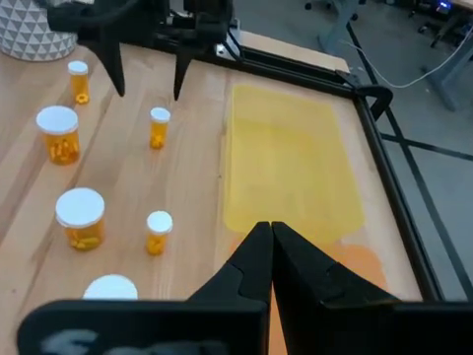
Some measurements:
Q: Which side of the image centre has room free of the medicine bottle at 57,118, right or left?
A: right
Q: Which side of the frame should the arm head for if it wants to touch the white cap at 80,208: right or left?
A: left
